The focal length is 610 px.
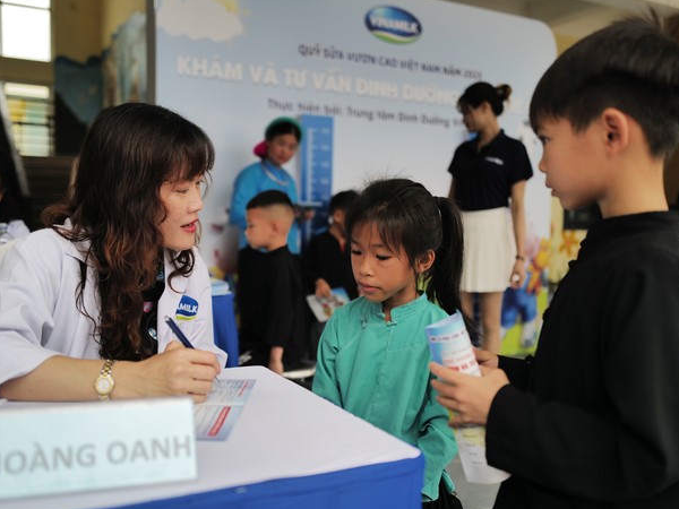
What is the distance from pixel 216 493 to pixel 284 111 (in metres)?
3.82

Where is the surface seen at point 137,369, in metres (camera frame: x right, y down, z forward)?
(-0.31, 0.18, 0.93)

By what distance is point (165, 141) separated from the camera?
122cm

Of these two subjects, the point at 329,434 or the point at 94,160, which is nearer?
the point at 329,434

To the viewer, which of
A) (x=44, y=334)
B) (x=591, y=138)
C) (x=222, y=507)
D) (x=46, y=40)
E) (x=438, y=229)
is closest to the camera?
(x=222, y=507)

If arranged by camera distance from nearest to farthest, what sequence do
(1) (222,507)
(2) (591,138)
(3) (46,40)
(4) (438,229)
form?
(1) (222,507)
(2) (591,138)
(4) (438,229)
(3) (46,40)

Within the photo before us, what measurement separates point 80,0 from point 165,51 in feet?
31.1

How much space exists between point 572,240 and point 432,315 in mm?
7484

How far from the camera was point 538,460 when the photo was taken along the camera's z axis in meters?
0.77

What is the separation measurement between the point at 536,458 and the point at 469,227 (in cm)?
306

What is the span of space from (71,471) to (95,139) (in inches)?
30.7

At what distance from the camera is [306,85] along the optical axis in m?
4.33

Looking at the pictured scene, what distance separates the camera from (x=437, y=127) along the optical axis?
195 inches

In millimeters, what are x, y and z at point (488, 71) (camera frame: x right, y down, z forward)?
(1230, -1513, 5176)

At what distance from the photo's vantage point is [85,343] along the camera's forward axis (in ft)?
3.97

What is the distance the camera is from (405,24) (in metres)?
4.78

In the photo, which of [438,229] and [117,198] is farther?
[438,229]

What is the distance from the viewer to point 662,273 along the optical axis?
762 mm

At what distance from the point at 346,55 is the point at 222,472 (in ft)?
13.8

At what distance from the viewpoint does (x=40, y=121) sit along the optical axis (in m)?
11.2

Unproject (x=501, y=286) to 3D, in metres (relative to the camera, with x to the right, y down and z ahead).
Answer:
(1.01, 0.20, 3.84)

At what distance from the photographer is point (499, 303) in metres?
3.92

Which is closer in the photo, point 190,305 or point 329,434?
point 329,434
